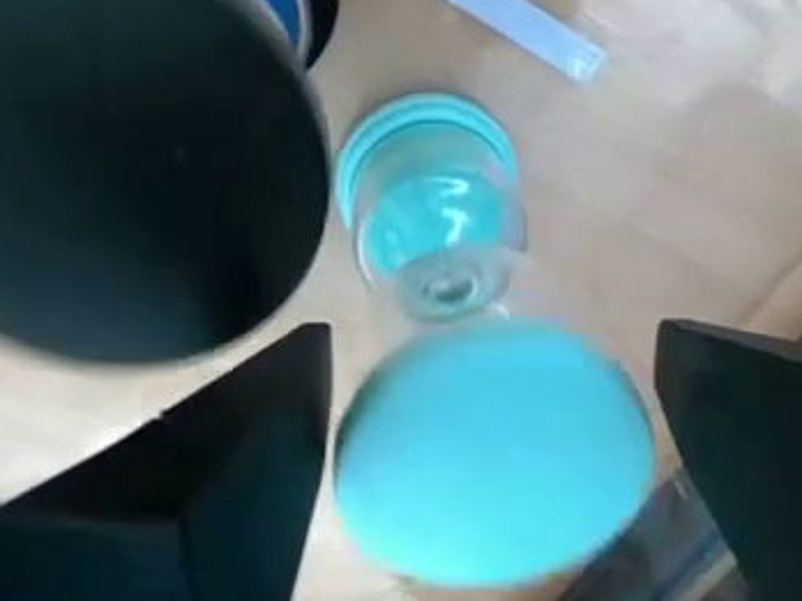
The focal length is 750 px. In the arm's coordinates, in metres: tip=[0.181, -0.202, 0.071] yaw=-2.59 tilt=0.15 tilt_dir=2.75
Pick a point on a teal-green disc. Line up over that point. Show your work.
Teal-green disc: pixel (492, 452)
Going straight down, the gripper lands at: (505, 358)
Gap right in the picture ~ -0.004 m
Gap up in the picture ~ -0.002 m
Picture right, in the arm's axes = (cos(yaw), sin(yaw)) = (cos(-2.59), sin(-2.59)) = (-0.852, -0.524)
Picture up, in the arm's axes = (-sin(yaw), cos(yaw)) = (0.524, -0.852)
Move = gap right * picture right + gap up * picture up = -0.004 * (-0.852, -0.524) + (-0.002) * (0.524, -0.852) = (0.002, 0.004) m
New position = tip + move = (0.181, -0.202) + (0.002, 0.004) = (0.183, -0.198) m
Distance to move = sqrt(0.002**2 + 0.004**2) = 0.004 m
Lined up already (within 0.02 m)? 0.004 < 0.02, so yes
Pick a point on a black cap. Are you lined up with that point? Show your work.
Black cap: pixel (77, 141)
Going straight down, the gripper lands at: (505, 358)
Gap right in the picture ~ -0.045 m
Gap up in the picture ~ 0.042 m
Picture right, in the arm's axes = (cos(yaw), sin(yaw)) = (cos(-2.59), sin(-2.59)) = (-0.852, -0.524)
Picture up, in the arm's axes = (-sin(yaw), cos(yaw)) = (0.524, -0.852)
Move = gap right * picture right + gap up * picture up = -0.045 * (-0.852, -0.524) + 0.042 * (0.524, -0.852) = (0.060, -0.012) m
New position = tip + move = (0.181, -0.202) + (0.060, -0.012) = (0.241, -0.214) m
Distance to move = sqrt(0.060**2 + (-0.012)**2) = 0.061 m
Lined up (within 0.02 m)? 0.061 >= 0.02, so no
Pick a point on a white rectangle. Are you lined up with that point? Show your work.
White rectangle: pixel (519, 19)
Going straight down, the gripper lands at: (505, 358)
Gap right in the picture ~ 0.017 m
Gap up in the picture ~ 0.030 m
Picture right, in the arm's axes = (cos(yaw), sin(yaw)) = (cos(-2.59), sin(-2.59)) = (-0.852, -0.524)
Picture up, in the arm's axes = (-sin(yaw), cos(yaw)) = (0.524, -0.852)
Move = gap right * picture right + gap up * picture up = 0.017 * (-0.852, -0.524) + 0.030 * (0.524, -0.852) = (0.001, -0.034) m
New position = tip + move = (0.181, -0.202) + (0.001, -0.034) = (0.182, -0.236) m
Distance to move = sqrt(0.001**2 + (-0.034)**2) = 0.034 m
Lined up (within 0.02 m)? 0.034 >= 0.02, so no
